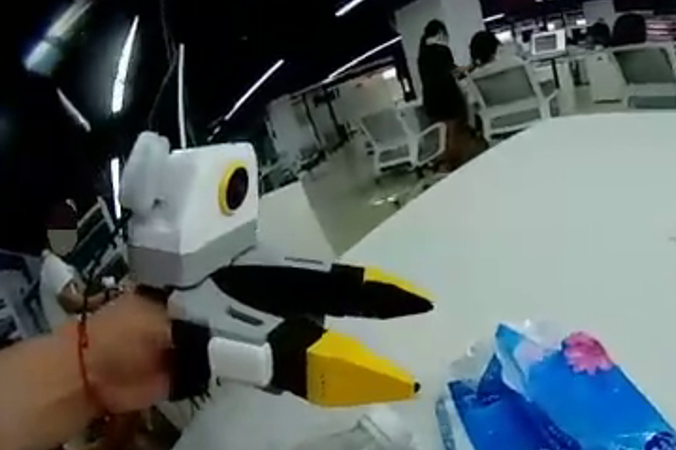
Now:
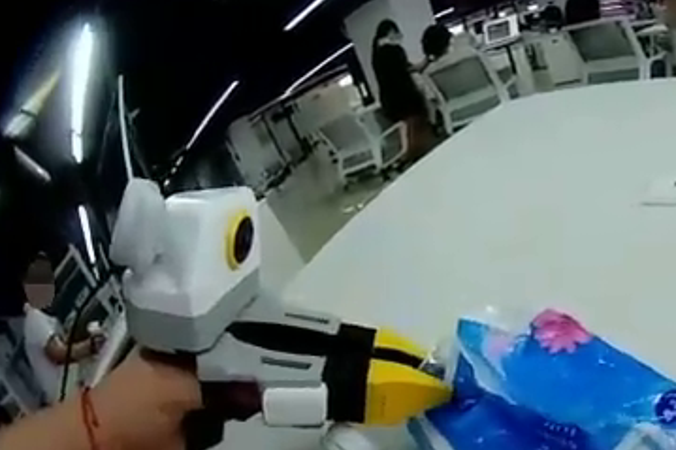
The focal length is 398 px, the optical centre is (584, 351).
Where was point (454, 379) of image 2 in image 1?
[483, 375]
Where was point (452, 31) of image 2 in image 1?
[500, 37]
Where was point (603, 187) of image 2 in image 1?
[634, 218]
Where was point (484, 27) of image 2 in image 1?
[532, 37]
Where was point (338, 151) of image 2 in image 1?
[375, 143]
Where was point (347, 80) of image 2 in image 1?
[391, 72]
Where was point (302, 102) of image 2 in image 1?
[344, 89]
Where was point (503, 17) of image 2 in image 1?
[551, 30]
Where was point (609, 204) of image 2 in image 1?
[637, 235]
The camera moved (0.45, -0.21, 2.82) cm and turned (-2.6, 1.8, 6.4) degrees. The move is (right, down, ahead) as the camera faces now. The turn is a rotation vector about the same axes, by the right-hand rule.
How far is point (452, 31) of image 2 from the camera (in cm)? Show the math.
Match in image 1: (500, 37)
Lens distortion: too large to triangulate
Depth by eye ≈ 179.0 cm
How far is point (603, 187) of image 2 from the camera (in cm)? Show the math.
Match in image 1: (634, 218)
Lens distortion: too large to triangulate
Depth by eye ≈ 36.9 cm
